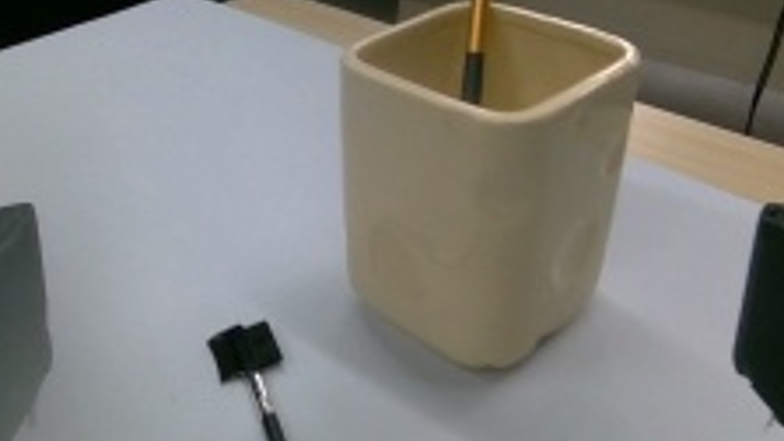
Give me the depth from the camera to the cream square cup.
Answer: 23.1 cm
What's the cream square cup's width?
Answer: 9.8 cm
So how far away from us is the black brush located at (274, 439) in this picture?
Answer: 25.8 cm
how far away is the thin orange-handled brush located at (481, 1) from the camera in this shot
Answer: 29.4 cm
